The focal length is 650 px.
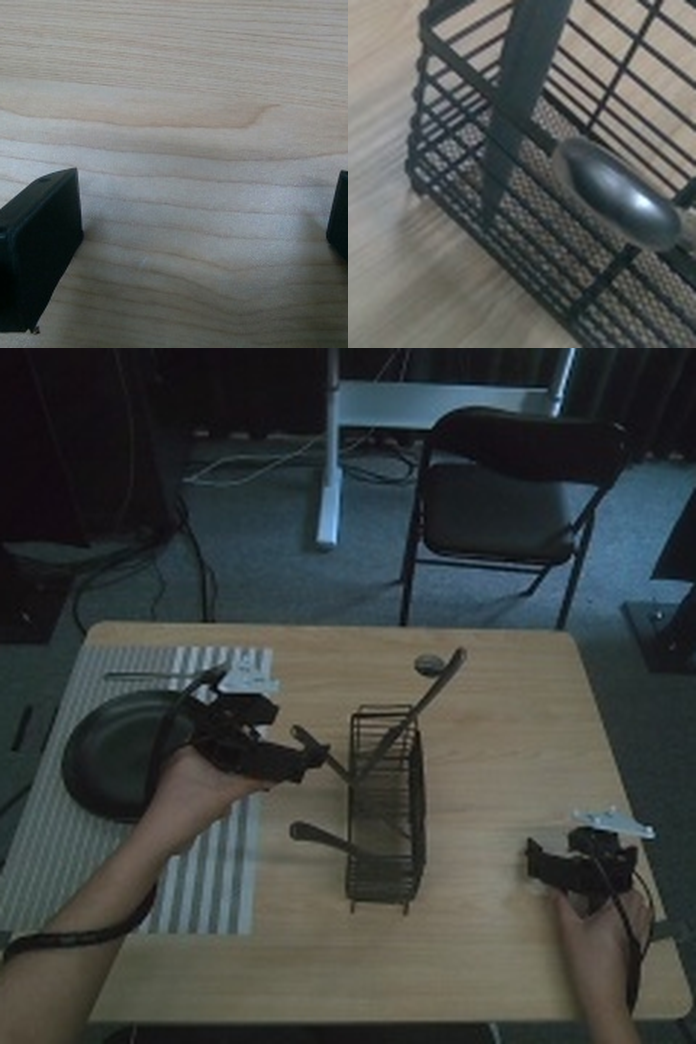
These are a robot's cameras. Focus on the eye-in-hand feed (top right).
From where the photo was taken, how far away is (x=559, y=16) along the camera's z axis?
23.9 centimetres

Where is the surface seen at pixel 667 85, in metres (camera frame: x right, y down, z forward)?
(0.082, -0.051, 0.377)

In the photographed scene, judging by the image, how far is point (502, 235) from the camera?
29.7cm

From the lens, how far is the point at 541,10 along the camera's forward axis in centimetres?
23.8

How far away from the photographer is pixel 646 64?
0.382 meters

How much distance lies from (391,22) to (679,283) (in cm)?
20.5

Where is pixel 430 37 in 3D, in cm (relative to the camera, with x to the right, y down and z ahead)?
(-2.9, -4.3, 20.3)

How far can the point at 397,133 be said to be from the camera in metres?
0.323

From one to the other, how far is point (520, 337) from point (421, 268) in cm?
5.2

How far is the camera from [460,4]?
0.697 ft

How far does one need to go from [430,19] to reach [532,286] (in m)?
0.136

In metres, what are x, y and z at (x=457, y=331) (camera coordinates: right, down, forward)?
(-0.028, 0.067, 0.280)

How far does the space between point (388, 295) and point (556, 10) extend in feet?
0.458

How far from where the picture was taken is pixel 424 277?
0.288 meters

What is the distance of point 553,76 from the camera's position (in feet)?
1.182

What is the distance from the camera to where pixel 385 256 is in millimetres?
290

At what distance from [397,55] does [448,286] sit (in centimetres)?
13.3

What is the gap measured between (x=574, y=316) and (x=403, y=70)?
0.538ft
